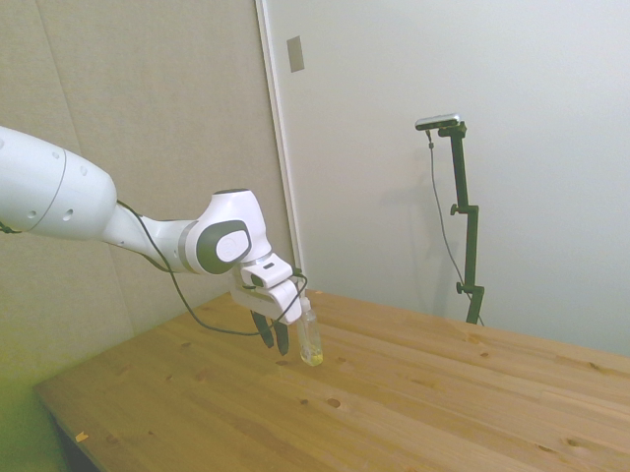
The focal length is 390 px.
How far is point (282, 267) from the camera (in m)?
0.714
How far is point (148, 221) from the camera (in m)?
0.666
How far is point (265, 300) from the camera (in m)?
0.743
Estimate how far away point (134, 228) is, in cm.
63.9
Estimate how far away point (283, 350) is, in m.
0.786
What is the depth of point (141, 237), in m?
0.652
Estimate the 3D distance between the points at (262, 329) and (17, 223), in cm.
49.3
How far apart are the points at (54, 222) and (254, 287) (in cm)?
36.5
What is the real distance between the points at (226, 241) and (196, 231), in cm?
5.1
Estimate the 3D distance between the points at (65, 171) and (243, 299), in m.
0.444
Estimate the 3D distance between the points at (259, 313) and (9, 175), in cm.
50.8
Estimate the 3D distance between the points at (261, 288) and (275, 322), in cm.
8.8
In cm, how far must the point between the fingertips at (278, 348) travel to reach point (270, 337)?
3.0
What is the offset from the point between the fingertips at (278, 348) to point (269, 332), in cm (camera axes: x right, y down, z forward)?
-2.0, -3.0, 1.2
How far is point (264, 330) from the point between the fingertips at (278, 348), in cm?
4.7
